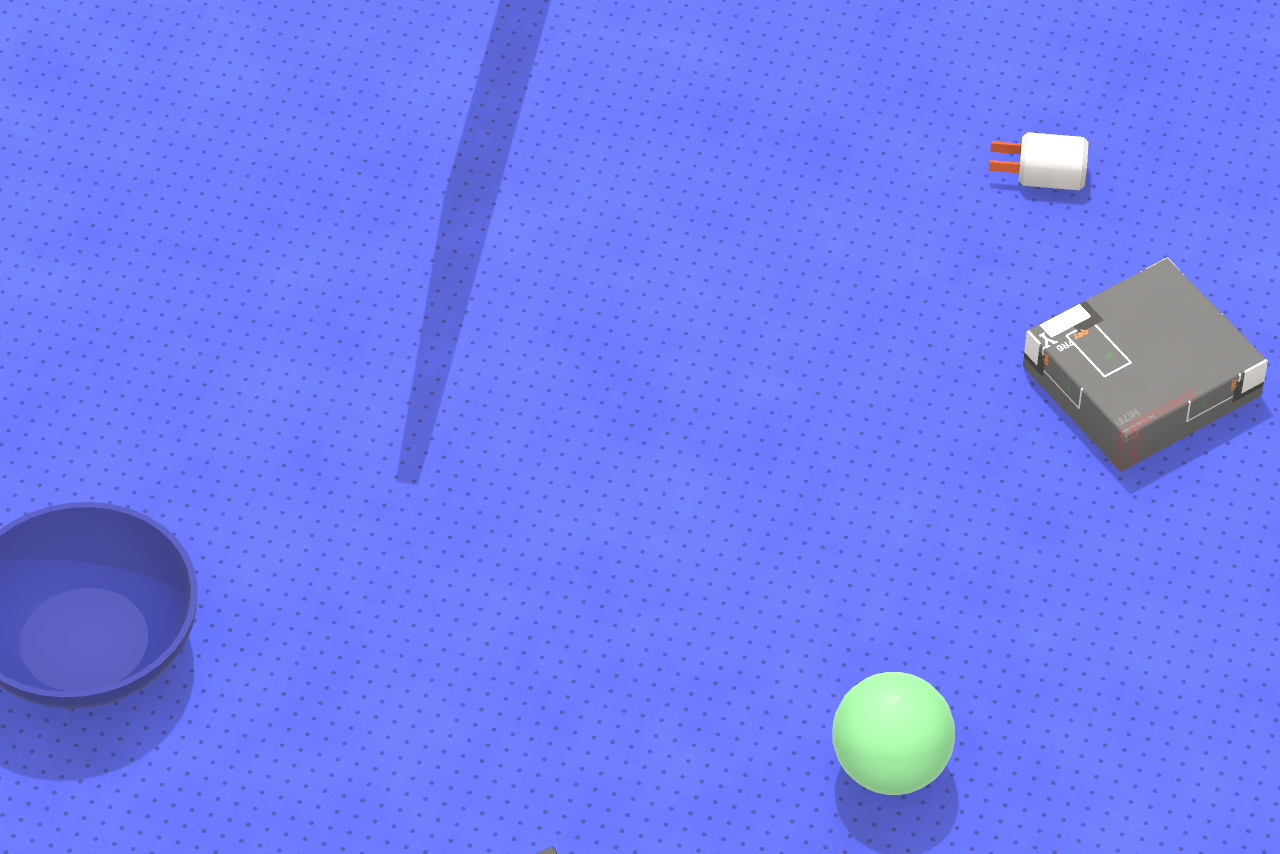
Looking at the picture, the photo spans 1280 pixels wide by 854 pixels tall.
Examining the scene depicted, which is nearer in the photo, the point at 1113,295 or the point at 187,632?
the point at 187,632

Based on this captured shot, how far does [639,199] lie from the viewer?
2058mm

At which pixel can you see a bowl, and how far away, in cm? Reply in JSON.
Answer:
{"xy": [90, 604], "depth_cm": 189.9}

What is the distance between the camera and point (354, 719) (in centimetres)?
186.5

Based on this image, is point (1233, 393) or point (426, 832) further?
point (1233, 393)

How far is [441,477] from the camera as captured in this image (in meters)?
1.950

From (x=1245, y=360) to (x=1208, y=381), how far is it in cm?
2.2

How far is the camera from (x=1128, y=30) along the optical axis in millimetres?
2130

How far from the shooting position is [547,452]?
77.14 inches

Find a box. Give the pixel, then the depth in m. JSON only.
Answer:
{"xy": [1144, 364], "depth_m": 1.957}

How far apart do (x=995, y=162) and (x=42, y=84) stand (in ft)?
1.579

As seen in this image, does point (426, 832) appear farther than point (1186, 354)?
No

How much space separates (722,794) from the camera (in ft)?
6.036

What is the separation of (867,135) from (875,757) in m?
0.403

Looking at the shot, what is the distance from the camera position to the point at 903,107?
2.097 m

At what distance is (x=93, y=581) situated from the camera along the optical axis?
1905 millimetres

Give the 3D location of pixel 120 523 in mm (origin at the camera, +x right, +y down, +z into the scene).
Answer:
(-236, 44, 1898)

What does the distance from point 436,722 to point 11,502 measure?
23.6 centimetres

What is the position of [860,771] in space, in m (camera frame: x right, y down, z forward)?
(0.096, 0.150, 1.812)
